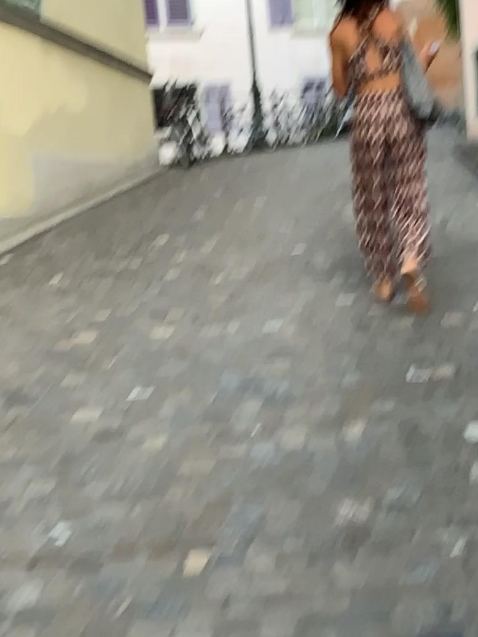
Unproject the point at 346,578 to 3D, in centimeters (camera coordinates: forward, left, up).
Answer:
(247, -27, -64)

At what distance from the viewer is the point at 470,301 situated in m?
4.52

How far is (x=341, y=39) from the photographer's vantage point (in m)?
4.65

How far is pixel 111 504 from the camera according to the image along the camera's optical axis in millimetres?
2942

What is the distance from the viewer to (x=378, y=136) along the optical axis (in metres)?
4.69

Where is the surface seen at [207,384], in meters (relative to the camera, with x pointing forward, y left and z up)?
(3.95, 0.12, -0.26)

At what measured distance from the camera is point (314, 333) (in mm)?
4493

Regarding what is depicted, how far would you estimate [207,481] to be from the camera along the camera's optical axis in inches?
120

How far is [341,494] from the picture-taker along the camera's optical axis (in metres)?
2.91

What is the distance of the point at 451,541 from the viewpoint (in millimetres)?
2600

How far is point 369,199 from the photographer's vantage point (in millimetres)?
4769
